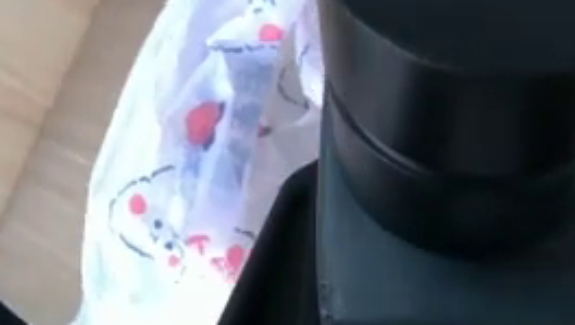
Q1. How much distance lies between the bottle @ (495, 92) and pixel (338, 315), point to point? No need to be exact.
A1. 0.04 m.

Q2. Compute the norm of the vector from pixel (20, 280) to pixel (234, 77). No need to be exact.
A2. 0.33 m.

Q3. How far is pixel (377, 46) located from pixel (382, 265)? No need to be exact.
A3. 0.03 m.

